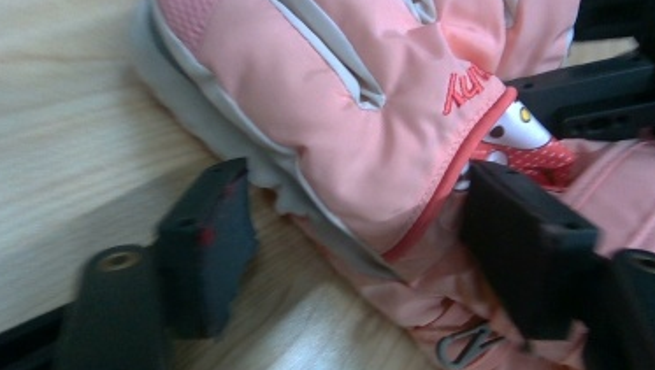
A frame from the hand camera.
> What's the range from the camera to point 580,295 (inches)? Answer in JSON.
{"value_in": 2.7}
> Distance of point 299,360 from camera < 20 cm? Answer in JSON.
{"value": true}
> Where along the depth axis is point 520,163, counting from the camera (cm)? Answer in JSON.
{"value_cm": 9.9}
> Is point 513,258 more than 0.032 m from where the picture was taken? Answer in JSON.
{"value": true}
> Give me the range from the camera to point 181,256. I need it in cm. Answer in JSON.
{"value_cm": 6.5}
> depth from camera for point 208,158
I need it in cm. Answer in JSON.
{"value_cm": 11.4}
